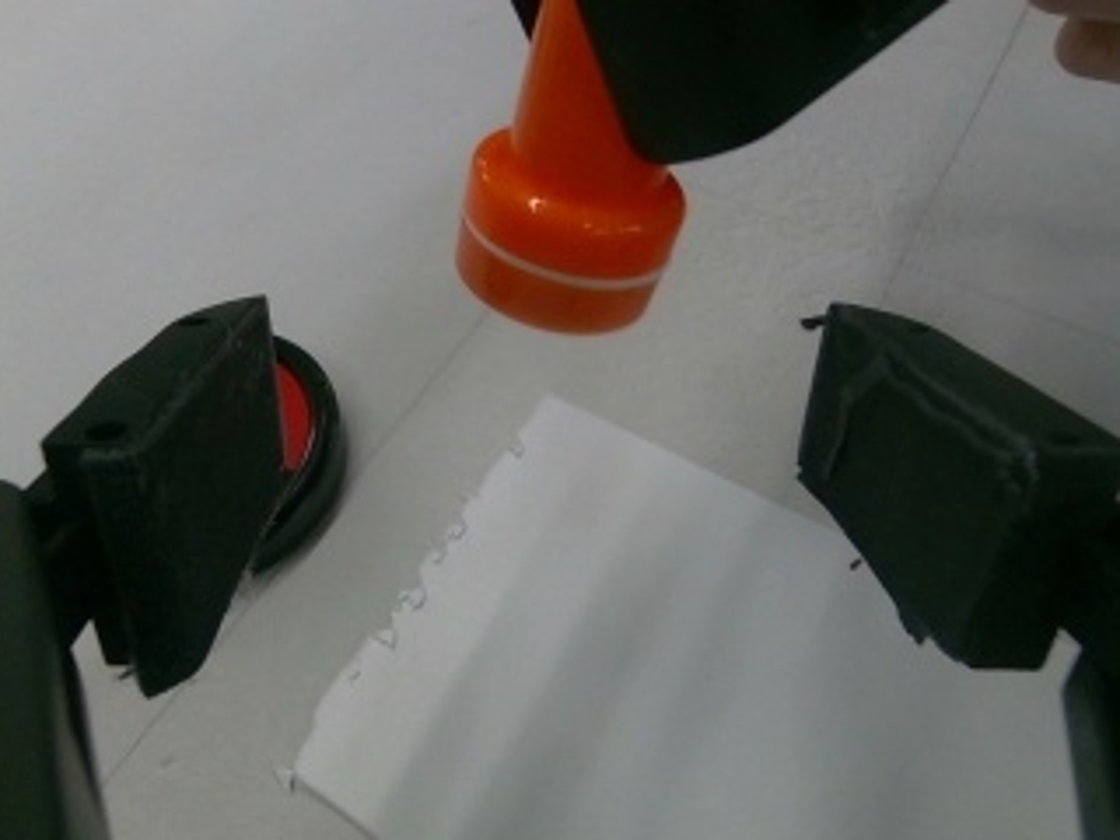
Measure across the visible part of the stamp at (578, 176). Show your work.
Physical size ≈ 2.3 cm
Edges: (492, 137), (680, 222)
Size in pixels = √((680 - 492)² + (222 - 137)²) = 206 px
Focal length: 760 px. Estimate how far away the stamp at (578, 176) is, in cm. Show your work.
Distance from the camera = focal length · physical size / size in pixels = 760 · 2.3 / 206 = 8.5 cm
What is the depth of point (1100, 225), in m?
0.223
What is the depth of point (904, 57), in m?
0.273
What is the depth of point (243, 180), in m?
0.253
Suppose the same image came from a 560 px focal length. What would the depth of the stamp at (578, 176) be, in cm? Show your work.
Distance from the camera = focal length · physical size / size in pixels = 560 · 2.3 / 206 = 6.3 cm
